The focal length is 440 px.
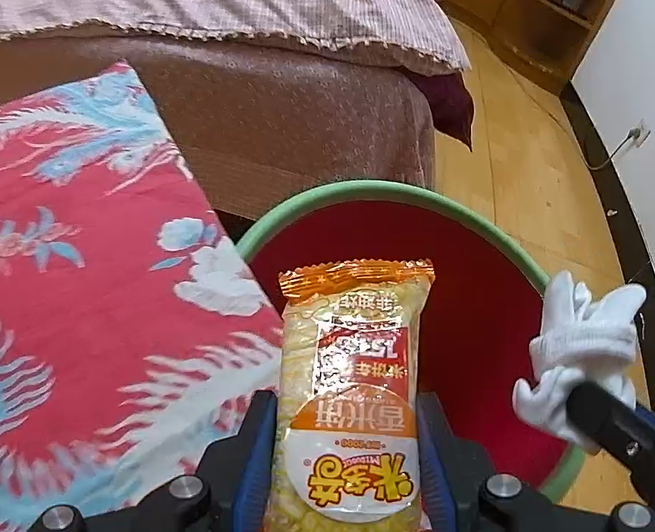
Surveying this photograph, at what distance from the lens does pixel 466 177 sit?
1.278 m

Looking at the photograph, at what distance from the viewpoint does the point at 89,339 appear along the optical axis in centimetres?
17.9

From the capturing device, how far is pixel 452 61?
1.973 feet

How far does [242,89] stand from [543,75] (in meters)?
2.010

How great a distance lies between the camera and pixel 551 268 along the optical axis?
3.660ft

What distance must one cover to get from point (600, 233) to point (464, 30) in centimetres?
164.2

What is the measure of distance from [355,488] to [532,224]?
1289 millimetres

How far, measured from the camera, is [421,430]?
0.103m

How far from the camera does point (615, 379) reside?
14.5cm

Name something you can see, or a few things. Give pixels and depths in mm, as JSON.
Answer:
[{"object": "gloves", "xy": [580, 347], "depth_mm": 148}, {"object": "red phoenix-print cloth", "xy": [70, 333], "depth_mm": 178}]

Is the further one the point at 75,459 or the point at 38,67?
the point at 38,67

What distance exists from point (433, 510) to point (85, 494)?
135 mm

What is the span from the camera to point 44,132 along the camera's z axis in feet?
0.860

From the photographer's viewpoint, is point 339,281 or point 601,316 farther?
point 601,316

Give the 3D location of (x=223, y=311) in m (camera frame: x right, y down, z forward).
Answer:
(-0.049, 0.021, 0.202)

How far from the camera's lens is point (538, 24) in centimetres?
196.6

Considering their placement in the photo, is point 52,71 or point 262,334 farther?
point 52,71

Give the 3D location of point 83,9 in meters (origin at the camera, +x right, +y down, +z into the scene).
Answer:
(-0.431, -0.453, 0.593)
